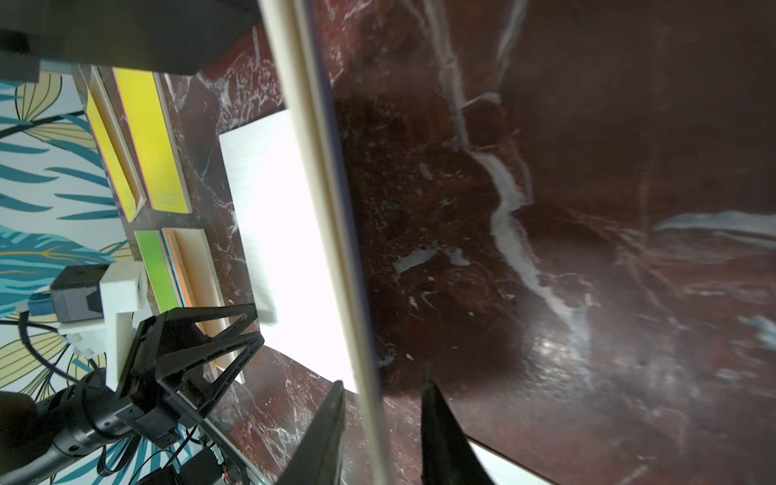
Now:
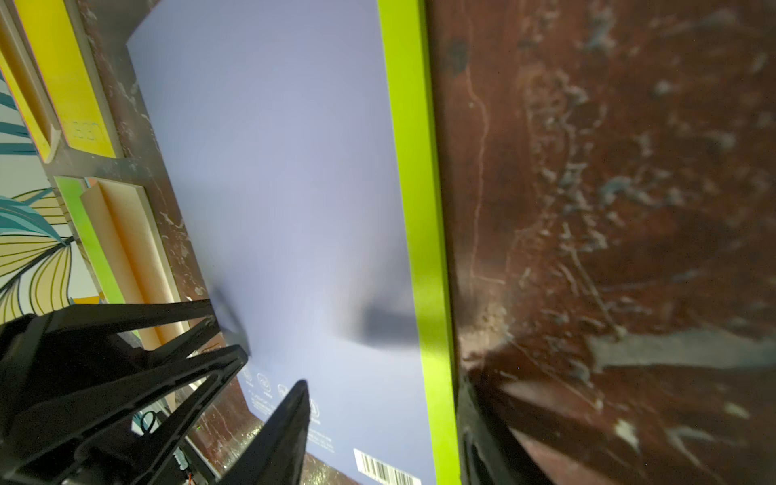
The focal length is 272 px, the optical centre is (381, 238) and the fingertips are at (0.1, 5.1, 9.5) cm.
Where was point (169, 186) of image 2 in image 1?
[223, 226]
